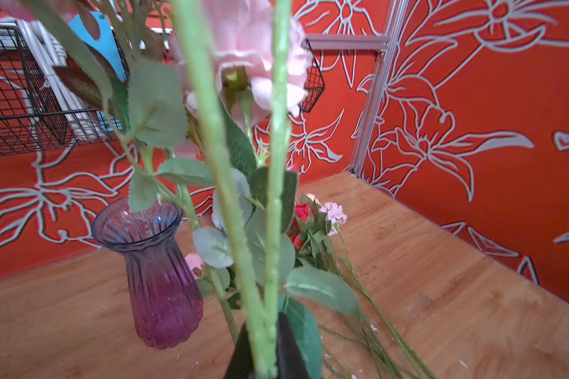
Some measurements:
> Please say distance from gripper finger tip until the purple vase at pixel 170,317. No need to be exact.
Measured from the fingertips, the purple vase at pixel 170,317 is 12 inches away.
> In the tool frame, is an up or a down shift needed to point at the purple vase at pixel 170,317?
For pointing at the purple vase at pixel 170,317, the required vertical shift in the end effector's frame is down.
